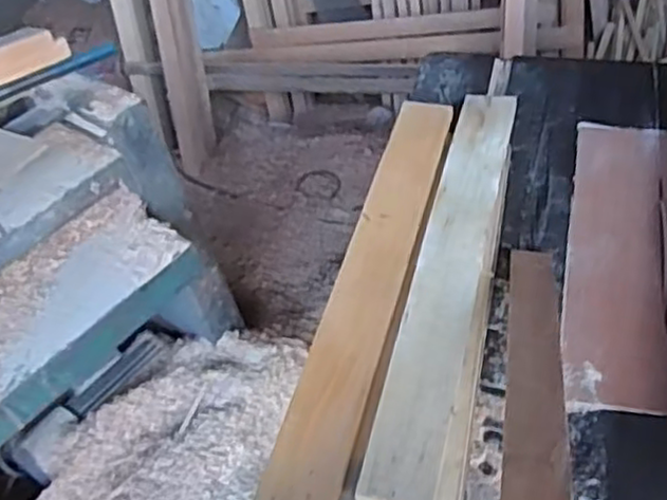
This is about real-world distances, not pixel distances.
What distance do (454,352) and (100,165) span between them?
69.7 cm

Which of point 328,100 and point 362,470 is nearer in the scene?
point 362,470

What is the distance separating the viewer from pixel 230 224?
2007mm

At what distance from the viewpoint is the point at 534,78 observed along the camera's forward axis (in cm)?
116.5

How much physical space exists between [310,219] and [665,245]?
1236mm

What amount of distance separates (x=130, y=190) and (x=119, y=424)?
0.49 meters

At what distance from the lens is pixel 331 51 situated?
2.31m

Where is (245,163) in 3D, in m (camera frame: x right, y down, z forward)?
(-0.237, -0.242, 2.122)

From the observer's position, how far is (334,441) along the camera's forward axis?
0.73m

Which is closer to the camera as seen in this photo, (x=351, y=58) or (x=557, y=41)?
(x=557, y=41)

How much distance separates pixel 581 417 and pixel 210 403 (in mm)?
846

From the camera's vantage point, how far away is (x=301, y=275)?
1.89 meters

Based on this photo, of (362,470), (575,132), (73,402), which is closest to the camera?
(362,470)

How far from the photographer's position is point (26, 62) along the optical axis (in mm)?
1273

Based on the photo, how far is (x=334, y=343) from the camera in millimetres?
802

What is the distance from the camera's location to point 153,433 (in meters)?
1.47

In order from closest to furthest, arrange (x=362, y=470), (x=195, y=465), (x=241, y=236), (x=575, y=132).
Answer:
1. (x=362, y=470)
2. (x=575, y=132)
3. (x=195, y=465)
4. (x=241, y=236)

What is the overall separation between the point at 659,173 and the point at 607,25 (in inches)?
56.86

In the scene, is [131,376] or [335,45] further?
[335,45]

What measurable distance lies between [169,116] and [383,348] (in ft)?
4.96

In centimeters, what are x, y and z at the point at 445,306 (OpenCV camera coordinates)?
(12.3, 6.0, 80.9)

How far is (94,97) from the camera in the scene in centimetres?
119.9

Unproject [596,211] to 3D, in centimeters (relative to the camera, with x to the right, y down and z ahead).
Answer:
(34.5, -5.0, 94.9)
